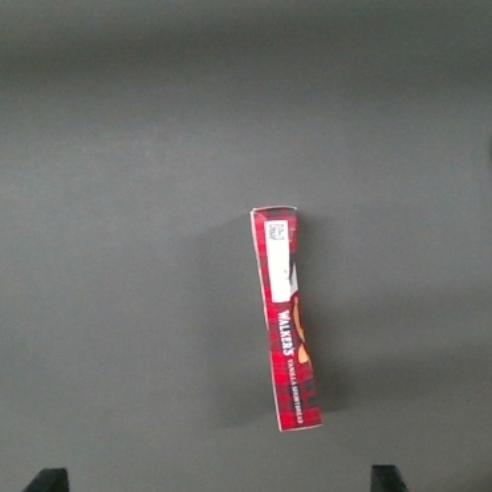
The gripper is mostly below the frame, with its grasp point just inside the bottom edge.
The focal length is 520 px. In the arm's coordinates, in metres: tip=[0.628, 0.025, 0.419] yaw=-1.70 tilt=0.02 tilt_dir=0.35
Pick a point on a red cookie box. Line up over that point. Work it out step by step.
Red cookie box: at (288, 320)
Where the gripper would land: (244, 296)
Gap right in the picture ≈ 0.042 m
Gap up in the picture ≈ -0.007 m
Picture right, in the arm's axes = (cos(yaw), sin(yaw)) = (cos(-1.70), sin(-1.70)) = (-0.129, -0.992)
Picture up, in the arm's axes = (-sin(yaw), cos(yaw)) = (0.992, -0.129)
Move = gap right * picture right + gap up * picture up = 0.042 * (-0.129, -0.992) + (-0.007) * (0.992, -0.129) = (-0.012, -0.041) m
Goal = tip + move = (0.628, 0.025) + (-0.012, -0.041) = (0.616, -0.016) m
Distance to move = sqrt((-0.012)^2 + (-0.041)^2) = 0.043 m
Lined up before the move (within 0.02 m)? 0.043 >= 0.02, so no
